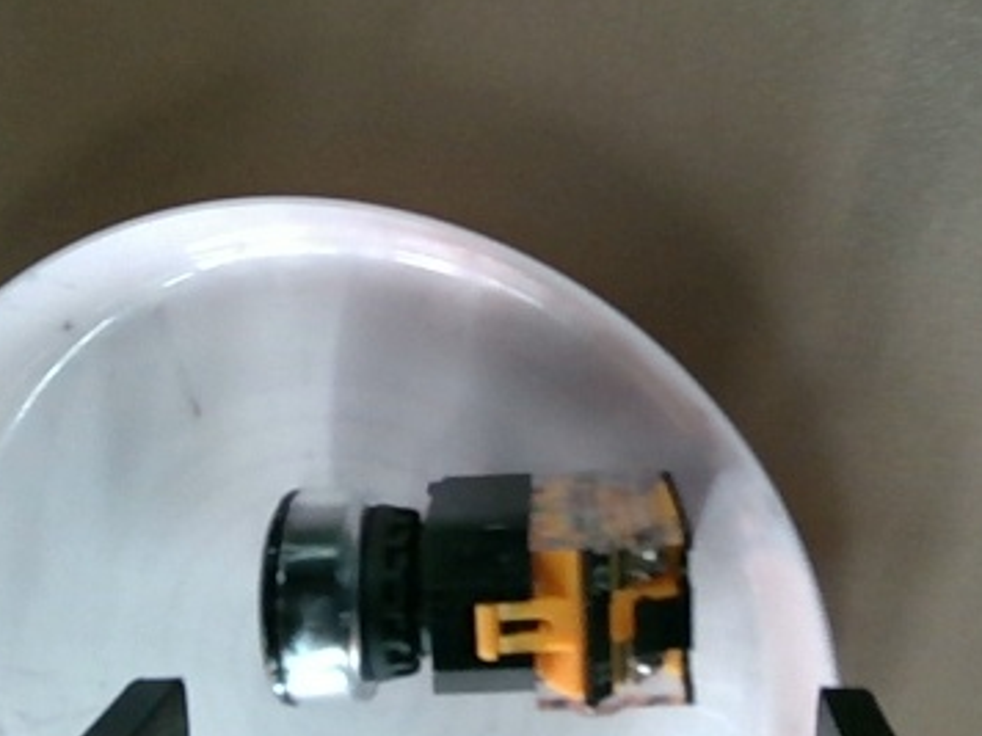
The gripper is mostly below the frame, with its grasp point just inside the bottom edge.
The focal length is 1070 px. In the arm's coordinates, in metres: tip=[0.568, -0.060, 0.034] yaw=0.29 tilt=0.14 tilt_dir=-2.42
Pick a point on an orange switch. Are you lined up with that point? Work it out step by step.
Orange switch: at (478, 588)
Going straight down, the gripper lands at: (517, 700)
Gap right in the picture ≈ -0.005 m
Gap up in the picture ≈ 0.020 m
Picture right, in the arm's axes = (cos(yaw), sin(yaw)) = (cos(0.29), sin(0.29)) = (0.958, 0.286)
Picture up, in the arm's axes = (-sin(yaw), cos(yaw)) = (-0.286, 0.958)
Move = gap right · picture right + gap up · picture up = -0.005 · (0.958, 0.286) + 0.020 · (-0.286, 0.958) = (-0.011, 0.018) m
New position = tip + move = (0.568, -0.060) + (-0.011, 0.018) = (0.557, -0.042) m
Length of the move = √((-0.011)² + 0.018²) = 0.021 m
Lined up (within 0.02 m)? 0.021 ≥ 0.02, so no
